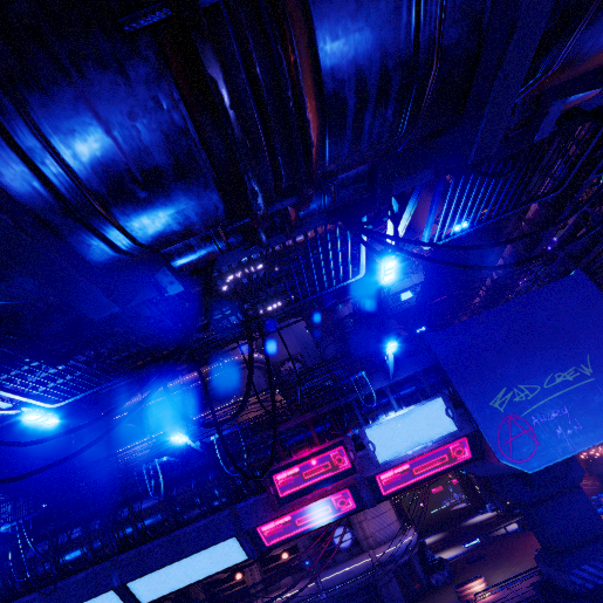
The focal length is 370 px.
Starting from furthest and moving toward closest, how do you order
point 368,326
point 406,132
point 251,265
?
1. point 368,326
2. point 251,265
3. point 406,132

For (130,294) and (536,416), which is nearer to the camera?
(130,294)

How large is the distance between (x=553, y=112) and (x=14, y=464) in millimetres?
42495

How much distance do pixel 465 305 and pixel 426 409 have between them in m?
18.6

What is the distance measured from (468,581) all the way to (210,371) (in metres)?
29.6

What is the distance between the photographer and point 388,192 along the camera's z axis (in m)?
3.27

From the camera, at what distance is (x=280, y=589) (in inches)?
1138

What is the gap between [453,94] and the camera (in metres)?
1.76

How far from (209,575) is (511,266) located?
1622cm

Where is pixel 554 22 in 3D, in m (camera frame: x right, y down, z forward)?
(1.02, -1.12, 1.62)

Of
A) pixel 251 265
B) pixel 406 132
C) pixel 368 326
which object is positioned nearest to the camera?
pixel 406 132

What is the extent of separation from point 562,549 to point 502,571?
56.9 ft

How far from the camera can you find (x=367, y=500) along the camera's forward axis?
14143mm

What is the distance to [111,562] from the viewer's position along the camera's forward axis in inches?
537

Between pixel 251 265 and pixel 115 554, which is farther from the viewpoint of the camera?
pixel 115 554

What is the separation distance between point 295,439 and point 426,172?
12690mm

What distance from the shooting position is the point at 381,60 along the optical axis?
1.47 m

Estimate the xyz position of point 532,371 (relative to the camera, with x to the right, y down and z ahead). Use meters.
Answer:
(9.03, 2.80, 14.60)

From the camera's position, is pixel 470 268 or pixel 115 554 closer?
pixel 470 268

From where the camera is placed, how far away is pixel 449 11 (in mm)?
1436

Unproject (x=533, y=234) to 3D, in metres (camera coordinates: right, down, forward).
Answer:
(2.31, -0.65, 3.82)

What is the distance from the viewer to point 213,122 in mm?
1349

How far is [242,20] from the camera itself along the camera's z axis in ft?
4.12
